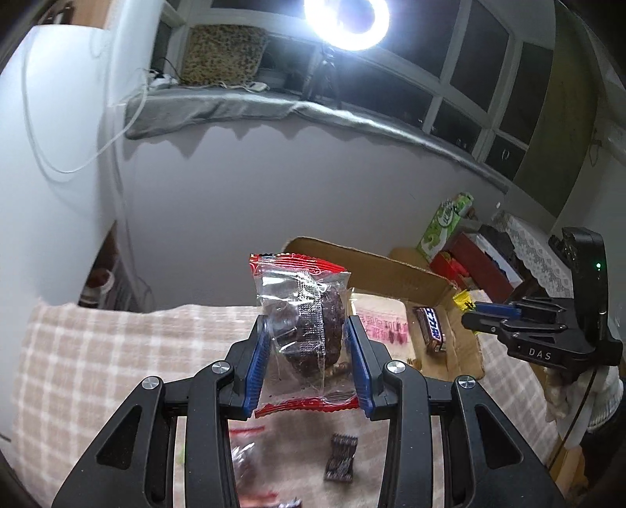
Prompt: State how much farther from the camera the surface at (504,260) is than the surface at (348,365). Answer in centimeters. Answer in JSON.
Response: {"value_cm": 65.6}

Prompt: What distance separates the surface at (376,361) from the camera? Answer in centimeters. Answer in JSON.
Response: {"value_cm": 8.3}

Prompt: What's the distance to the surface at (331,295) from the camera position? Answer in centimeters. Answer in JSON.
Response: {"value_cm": 11.0}

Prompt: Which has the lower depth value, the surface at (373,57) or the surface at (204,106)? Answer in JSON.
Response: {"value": "surface at (204,106)"}

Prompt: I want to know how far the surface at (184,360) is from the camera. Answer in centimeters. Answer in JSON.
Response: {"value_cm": 21.1}

